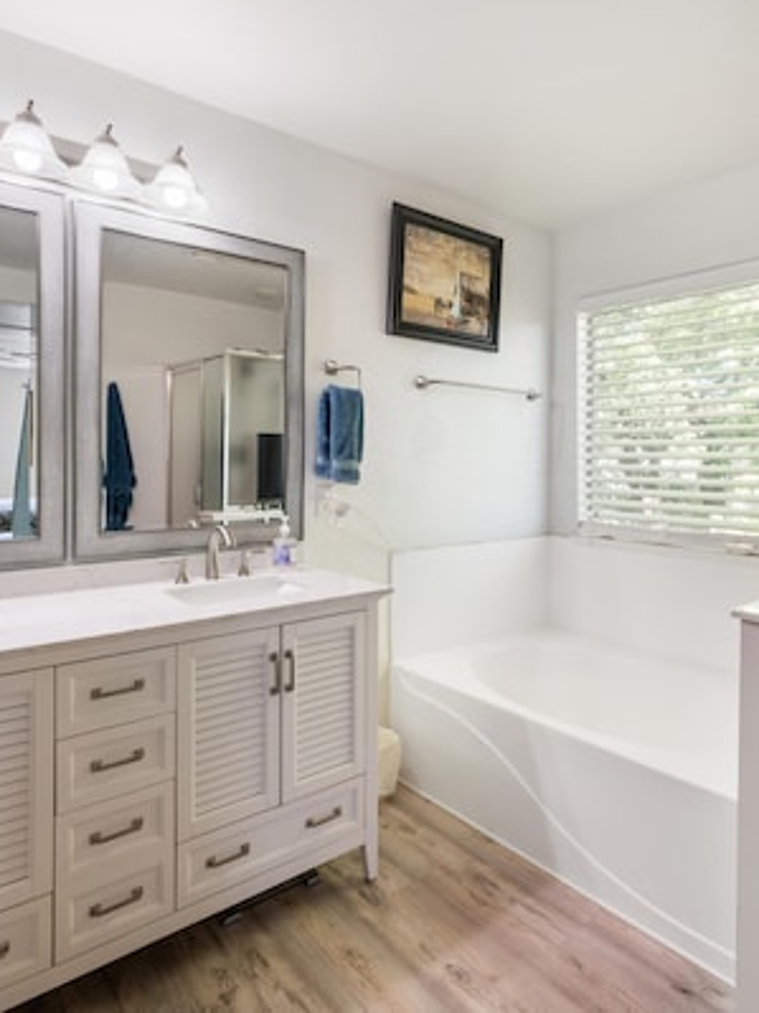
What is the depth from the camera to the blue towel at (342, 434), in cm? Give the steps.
Edges: (342, 385), (338, 482)
Actual span parallel to the image plane ≈ 38.1 cm
Span in pixels = √((342 − 338)² + (482 − 385)²) = 97 px
Focal length ≈ 650 px
Depth = focal length × actual span ÷ span in pixels = 650 × 38.1 ÷ 97 = 255.3 cm
